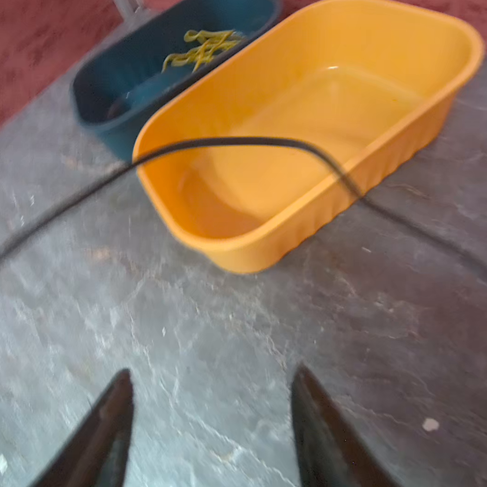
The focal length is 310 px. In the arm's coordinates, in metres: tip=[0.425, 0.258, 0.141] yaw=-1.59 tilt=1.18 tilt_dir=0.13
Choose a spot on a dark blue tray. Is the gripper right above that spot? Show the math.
Dark blue tray: at (122, 88)
Going straight down, the gripper lands at: (274, 433)
Error right in the picture ≈ -0.150 m
Error up in the picture ≈ 0.374 m
Picture right, in the arm's axes = (cos(yaw), sin(yaw)) = (cos(-1.59), sin(-1.59)) = (-0.019, -1.000)
Picture up, in the arm's axes = (-sin(yaw), cos(yaw)) = (1.000, -0.019)
Move = error right * picture right + error up * picture up = -0.150 * (-0.019, -1.000) + 0.374 * (1.000, -0.019) = (0.377, 0.143) m
New position = tip + move = (0.425, 0.258) + (0.377, 0.143) = (0.802, 0.401) m
Distance to move = sqrt(0.377^2 + 0.143^2) = 0.403 m
Lined up (within 0.02 m)? 0.403 >= 0.02, so no
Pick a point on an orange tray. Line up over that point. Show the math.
Orange tray: at (350, 80)
Going straight down, the gripper lands at: (274, 433)
Error right in the picture ≈ 0.116 m
Error up in the picture ≈ 0.262 m
Picture right, in the arm's axes = (cos(yaw), sin(yaw)) = (cos(-1.59), sin(-1.59)) = (-0.019, -1.000)
Picture up, in the arm's axes = (-sin(yaw), cos(yaw)) = (1.000, -0.019)
Move = error right * picture right + error up * picture up = 0.116 * (-0.019, -1.000) + 0.262 * (1.000, -0.019) = (0.260, -0.121) m
New position = tip + move = (0.425, 0.258) + (0.260, -0.121) = (0.685, 0.137) m
Distance to move = sqrt(0.260^2 + (-0.121)^2) = 0.287 m
Lined up before the move (within 0.02 m)? 0.287 >= 0.02, so no
